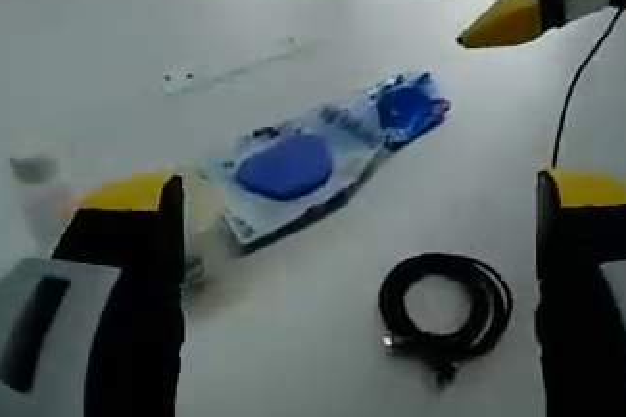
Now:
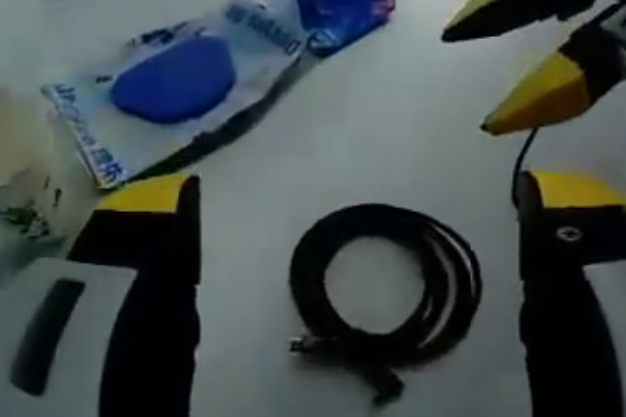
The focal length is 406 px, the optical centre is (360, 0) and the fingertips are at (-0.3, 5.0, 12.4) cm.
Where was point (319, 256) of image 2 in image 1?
[400, 286]
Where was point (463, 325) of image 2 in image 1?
[499, 331]
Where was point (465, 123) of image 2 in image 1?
[504, 195]
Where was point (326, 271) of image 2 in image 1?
[404, 296]
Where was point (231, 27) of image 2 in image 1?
[325, 127]
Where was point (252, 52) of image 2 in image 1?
[345, 147]
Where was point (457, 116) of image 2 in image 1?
[499, 187]
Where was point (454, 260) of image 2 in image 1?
[493, 290]
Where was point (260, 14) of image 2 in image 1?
[347, 116]
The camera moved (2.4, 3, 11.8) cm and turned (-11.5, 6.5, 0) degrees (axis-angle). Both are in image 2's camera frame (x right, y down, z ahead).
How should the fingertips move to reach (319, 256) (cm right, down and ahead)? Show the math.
Match in image 1: (400, 286)
Lens distortion: too large to triangulate
Depth: about 20.1 cm
Right of the camera: about -2.4 cm
Down from the camera: about 14.8 cm
Offset = (right, down, depth) - fingertips = (-2.4, 14.8, 20.1) - (-0.3, 5.0, 12.4) = (-2.1, 9.8, 7.7) cm
Between the fingers? no
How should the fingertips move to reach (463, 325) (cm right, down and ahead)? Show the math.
Match in image 1: (499, 331)
Lens distortion: too large to triangulate
Depth: about 17.1 cm
Right of the camera: about 5.9 cm
Down from the camera: about 18.6 cm
Offset = (right, down, depth) - fingertips = (5.9, 18.6, 17.1) - (-0.3, 5.0, 12.4) = (6.2, 13.6, 4.7) cm
Between the fingers? no
